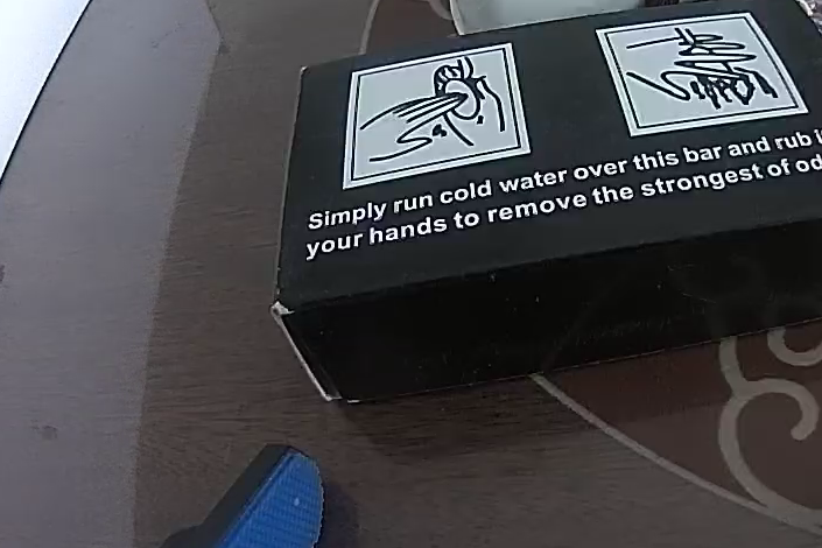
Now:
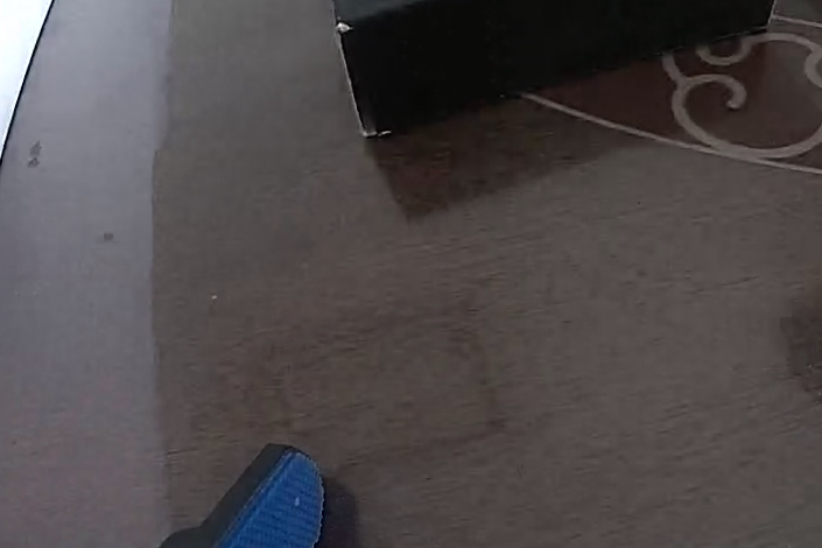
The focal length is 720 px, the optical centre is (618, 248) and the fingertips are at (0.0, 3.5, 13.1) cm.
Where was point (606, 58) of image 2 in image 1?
[647, 341]
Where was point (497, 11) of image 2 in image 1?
[495, 292]
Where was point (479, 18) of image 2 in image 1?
[471, 298]
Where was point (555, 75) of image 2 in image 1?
[577, 356]
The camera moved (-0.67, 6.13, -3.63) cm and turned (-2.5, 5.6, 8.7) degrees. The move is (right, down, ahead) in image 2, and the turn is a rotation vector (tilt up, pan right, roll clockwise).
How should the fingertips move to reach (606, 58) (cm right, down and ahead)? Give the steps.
Same point in image 1: (647, 341)
Lens distortion: small
With the camera's turn undone = (647, 341) rotated by (2.5, -5.6, -8.7) degrees = (588, 309)
Disparity in y = 309 - 58 = 251 px
Pixels from centre = 309 - 248 = 61 px
Depth = (focal length * move down - pixels from centre * move ahead) / disparity = (720 * 6.13 - 61 * (-3.63)) / 251 = (4413.6 - (-221.43)) / 251 = 4635.03 / 251 = 18.5 cm
Right of the camera = (x - centre x) * depth / focal length = (606 - 618) * 18.5 / 720 = -0.3 cm
Down from the camera = (y - centre y) * depth / focal length = (58 - 248) * 18.5 / 720 = -4.9 cm
From the fingertips = (right, down, depth) - fingertips = (-0.3, -4.9, 18.5) - (0.0, 3.5, 13.1) = (-0.3, -8.4, 5.4) cm
Between the fingers? no
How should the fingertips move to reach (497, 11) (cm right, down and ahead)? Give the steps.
Same point in image 1: (495, 292)
Lens distortion: small
With the camera's turn undone = (495, 292) rotated by (2.5, -5.6, -8.7) degrees = (428, 285)
Disparity in y = 285 - 11 = 274 px
Pixels from centre = 285 - 248 = 37 px
Depth = (focal length * move down - pixels from centre * move ahead) / disparity = (720 * 6.13 - 37 * (-3.63)) / 274 = (4413.6 - (-134.31)) / 274 = 4547.91 / 274 = 16.6 cm
Right of the camera ~ -2.9 cm
Down from the camera ~ -5.8 cm
From the fingertips = (right, down, depth) - fingertips = (-2.9, -5.8, 16.6) - (0.0, 3.5, 13.1) = (-2.9, -9.3, 3.5) cm
Between the fingers? no
